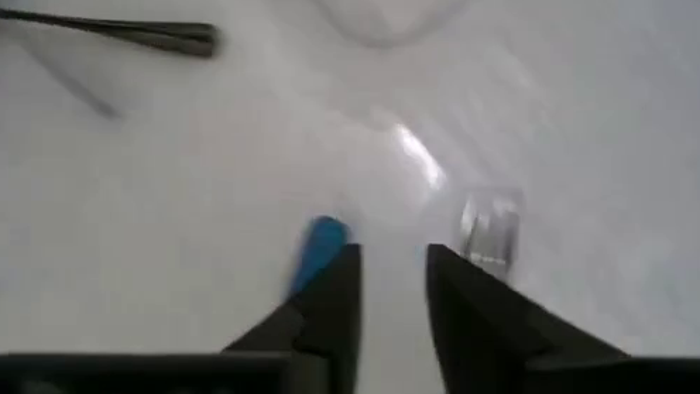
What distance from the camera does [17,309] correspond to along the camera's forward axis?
0.242 m

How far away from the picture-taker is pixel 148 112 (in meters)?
0.249

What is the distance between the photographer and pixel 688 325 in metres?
0.211

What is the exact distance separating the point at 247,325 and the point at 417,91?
147 mm

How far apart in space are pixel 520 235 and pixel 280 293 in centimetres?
12.2

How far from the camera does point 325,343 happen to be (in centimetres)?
6.3

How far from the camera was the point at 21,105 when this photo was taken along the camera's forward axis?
0.841ft

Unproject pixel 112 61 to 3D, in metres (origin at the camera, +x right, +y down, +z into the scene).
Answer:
(-0.134, -0.076, 0.255)

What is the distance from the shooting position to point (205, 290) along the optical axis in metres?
0.234

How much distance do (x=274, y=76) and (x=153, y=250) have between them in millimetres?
112

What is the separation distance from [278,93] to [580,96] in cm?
15.6

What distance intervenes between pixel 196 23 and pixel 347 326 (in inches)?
8.96

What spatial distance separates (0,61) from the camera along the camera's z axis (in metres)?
0.261

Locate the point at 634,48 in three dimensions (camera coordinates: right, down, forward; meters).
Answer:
(0.146, -0.076, 0.229)

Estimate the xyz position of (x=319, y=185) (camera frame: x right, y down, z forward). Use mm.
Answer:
(-15, -6, 235)

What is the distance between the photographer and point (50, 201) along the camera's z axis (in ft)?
0.812

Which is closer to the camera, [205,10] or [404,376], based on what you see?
[404,376]

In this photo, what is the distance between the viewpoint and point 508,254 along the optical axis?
22.2 centimetres

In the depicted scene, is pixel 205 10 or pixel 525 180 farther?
pixel 205 10

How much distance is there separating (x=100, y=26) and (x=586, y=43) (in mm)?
263

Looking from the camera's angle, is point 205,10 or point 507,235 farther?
point 205,10
